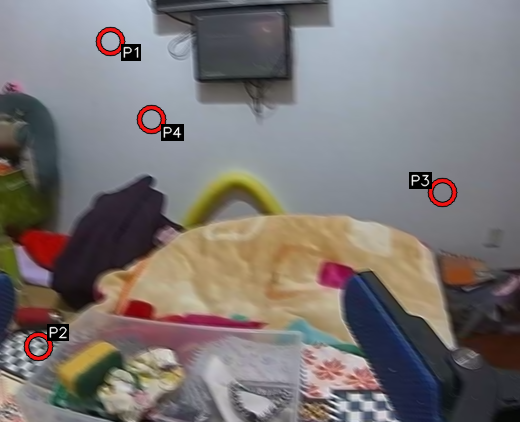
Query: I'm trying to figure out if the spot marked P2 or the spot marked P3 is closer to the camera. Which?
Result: the spot marked P2
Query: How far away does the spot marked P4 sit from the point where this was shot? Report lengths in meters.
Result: 1.69 metres
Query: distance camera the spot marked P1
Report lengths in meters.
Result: 1.58 metres
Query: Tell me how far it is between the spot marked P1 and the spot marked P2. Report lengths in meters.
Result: 1.54 metres
